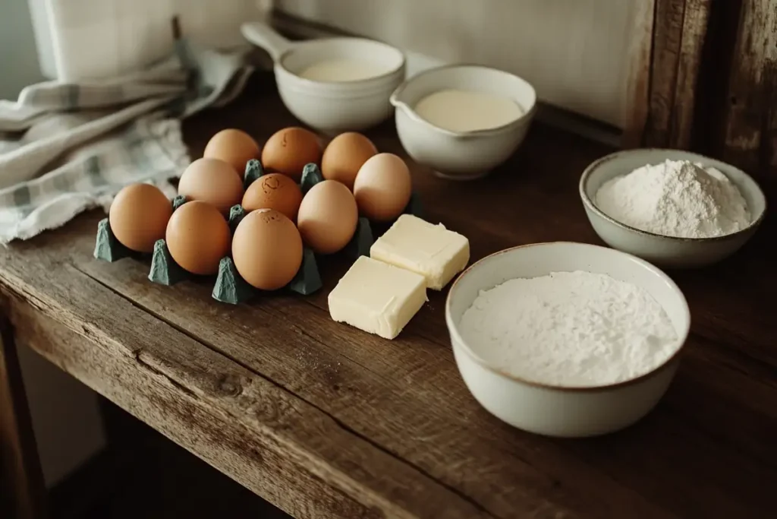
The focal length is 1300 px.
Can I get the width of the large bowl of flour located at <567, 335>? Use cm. 14.2 cm
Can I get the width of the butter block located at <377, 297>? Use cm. 6.3 cm
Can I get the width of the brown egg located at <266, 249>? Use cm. 4.6 cm
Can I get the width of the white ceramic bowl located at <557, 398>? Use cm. 13.8 cm
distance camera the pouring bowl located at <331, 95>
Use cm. 102.5 cm
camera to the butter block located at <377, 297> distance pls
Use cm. 84.6 cm
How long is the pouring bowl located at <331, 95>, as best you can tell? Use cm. 13.9 cm
